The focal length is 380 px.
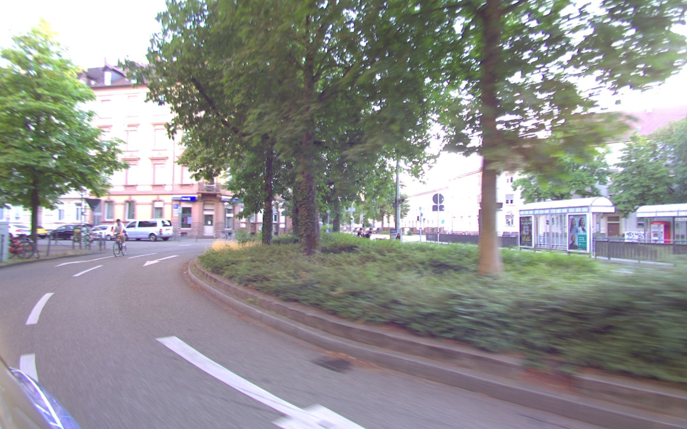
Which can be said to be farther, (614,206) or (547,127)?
(614,206)

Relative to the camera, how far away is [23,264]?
1434cm

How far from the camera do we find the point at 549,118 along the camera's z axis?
5177 millimetres

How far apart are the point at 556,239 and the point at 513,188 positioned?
3363cm

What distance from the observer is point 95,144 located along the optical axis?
1825 centimetres

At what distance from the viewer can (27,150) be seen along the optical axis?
18.9 metres

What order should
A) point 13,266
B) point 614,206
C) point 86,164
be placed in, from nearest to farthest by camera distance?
point 13,266
point 614,206
point 86,164

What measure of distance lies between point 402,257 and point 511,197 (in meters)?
51.8

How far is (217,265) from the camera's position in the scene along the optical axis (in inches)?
382

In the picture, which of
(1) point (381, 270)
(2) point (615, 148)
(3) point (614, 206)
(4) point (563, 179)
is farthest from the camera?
(3) point (614, 206)

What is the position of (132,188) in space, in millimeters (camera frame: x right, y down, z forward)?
(-22447, -2713, 40005)

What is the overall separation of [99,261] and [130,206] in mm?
29167

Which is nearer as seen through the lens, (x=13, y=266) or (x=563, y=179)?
(x=563, y=179)

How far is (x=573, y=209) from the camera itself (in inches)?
735

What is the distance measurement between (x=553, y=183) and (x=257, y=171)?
14485 mm

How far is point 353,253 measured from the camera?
11914 mm

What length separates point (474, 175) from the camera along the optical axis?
59.1 meters

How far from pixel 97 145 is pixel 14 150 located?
311cm

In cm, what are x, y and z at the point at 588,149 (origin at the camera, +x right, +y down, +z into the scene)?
(361, -93, 555)

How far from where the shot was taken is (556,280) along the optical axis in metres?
5.32

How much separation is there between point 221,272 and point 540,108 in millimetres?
7707

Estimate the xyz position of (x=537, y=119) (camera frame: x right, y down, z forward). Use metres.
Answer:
(2.81, -1.34, 5.44)

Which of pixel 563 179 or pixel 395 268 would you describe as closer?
pixel 563 179
